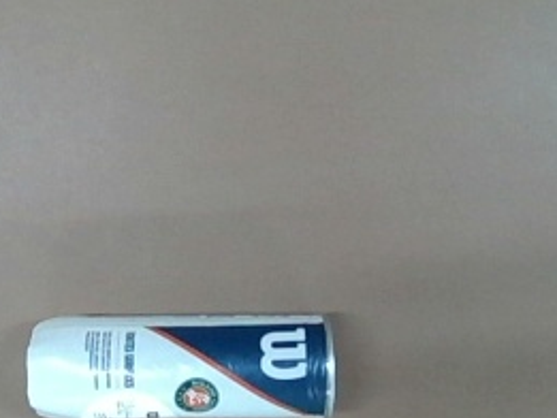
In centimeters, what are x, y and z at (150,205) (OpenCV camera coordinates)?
(-9.7, -0.2, 61.7)

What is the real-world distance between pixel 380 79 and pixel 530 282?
7.49 inches

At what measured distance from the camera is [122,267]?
2.024ft

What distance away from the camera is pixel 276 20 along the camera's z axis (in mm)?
620

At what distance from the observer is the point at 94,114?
611 millimetres

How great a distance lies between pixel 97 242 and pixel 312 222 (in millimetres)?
163

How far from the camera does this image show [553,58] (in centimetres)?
64.0

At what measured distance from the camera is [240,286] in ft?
2.052

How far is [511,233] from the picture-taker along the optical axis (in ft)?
2.104

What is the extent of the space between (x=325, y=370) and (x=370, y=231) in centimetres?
12.2

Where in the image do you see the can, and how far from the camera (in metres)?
(182, 370), 0.552 metres

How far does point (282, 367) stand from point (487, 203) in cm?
20.6

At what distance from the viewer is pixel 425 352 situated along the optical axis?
2.095 ft

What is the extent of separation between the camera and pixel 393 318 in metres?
0.636

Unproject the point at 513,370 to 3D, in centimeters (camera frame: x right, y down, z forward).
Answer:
(17.7, 12.3, 64.5)
